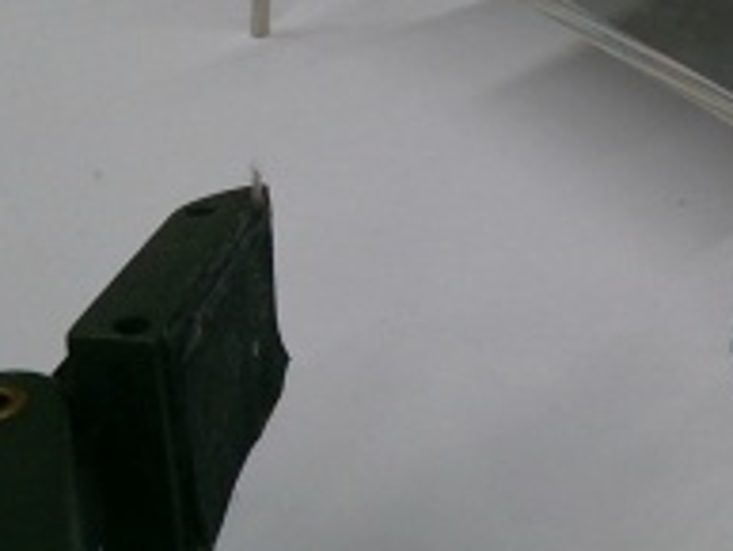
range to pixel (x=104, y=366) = 7 cm
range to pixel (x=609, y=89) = 27 cm
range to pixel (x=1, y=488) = 6 cm
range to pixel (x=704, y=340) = 19 cm
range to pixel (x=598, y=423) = 18 cm
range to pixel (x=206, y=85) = 26 cm
